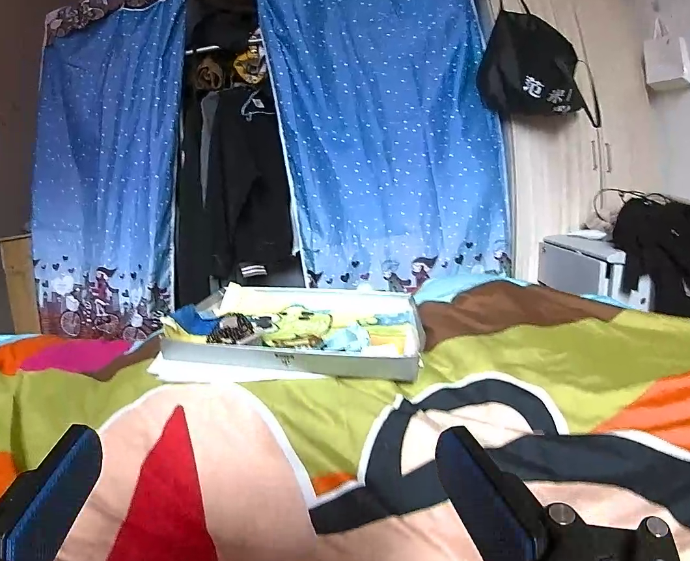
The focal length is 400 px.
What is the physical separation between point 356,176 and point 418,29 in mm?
529

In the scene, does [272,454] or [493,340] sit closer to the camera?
[272,454]

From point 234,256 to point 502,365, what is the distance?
94.9 cm

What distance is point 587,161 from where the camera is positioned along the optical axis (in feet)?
3.75

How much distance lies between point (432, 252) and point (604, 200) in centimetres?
66.1

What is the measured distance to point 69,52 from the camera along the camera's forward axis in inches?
40.79

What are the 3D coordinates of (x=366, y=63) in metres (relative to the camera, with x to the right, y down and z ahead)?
(0.093, -0.663, 1.100)

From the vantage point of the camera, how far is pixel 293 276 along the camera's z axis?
139.3cm

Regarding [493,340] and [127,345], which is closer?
[493,340]

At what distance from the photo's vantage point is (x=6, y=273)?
133.9 cm

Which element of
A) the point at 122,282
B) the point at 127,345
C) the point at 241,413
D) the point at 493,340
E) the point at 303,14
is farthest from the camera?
the point at 122,282

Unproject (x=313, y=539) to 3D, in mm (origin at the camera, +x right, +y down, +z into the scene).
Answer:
(-20, 236, 312)

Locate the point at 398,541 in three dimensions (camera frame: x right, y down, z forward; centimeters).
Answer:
(5.9, 23.0, 30.3)

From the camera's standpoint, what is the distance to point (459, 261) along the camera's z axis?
113.1 cm

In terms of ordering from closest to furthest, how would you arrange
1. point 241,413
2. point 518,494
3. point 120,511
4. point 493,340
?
point 518,494 < point 120,511 < point 241,413 < point 493,340

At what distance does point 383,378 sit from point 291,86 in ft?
3.10

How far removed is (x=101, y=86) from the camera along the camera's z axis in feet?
3.47

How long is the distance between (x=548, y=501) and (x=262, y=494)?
0.938ft

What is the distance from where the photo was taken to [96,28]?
1032 mm

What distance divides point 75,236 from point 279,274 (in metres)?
0.76

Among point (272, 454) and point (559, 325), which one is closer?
point (272, 454)

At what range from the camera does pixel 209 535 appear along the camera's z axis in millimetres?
309

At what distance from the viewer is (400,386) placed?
0.48 metres
